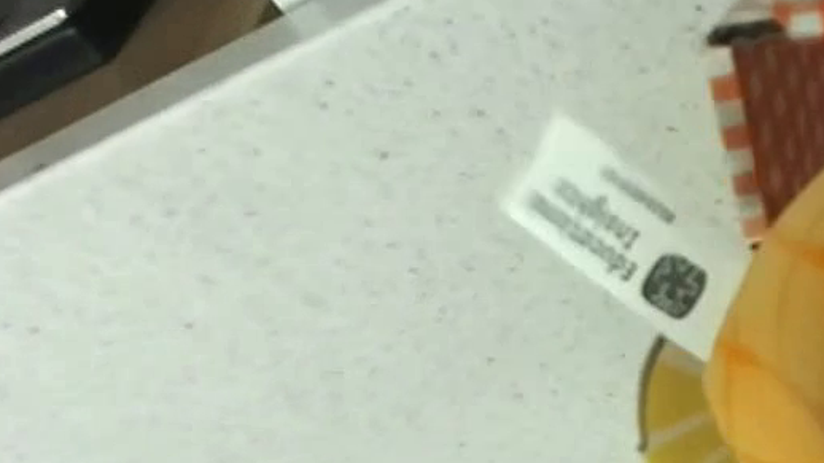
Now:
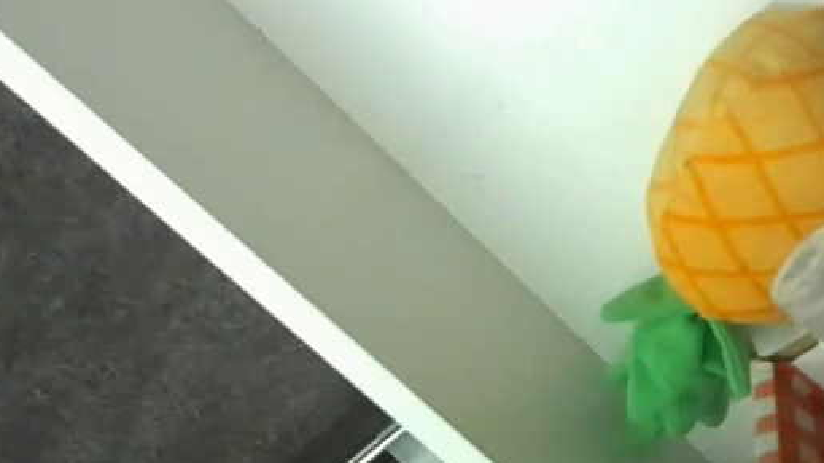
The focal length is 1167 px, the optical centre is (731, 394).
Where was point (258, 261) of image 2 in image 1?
out of view
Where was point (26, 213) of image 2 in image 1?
out of view
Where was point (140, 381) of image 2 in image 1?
out of view
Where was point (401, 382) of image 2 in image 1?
out of view
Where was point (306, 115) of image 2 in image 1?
out of view
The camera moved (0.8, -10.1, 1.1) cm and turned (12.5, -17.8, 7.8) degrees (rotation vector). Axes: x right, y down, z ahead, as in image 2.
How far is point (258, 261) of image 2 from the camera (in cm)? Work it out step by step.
Same point in image 1: out of view, so can't triangulate
Depth ≈ 34.5 cm
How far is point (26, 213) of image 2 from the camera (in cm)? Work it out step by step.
Same point in image 1: out of view, so can't triangulate
Depth ≈ 134.0 cm
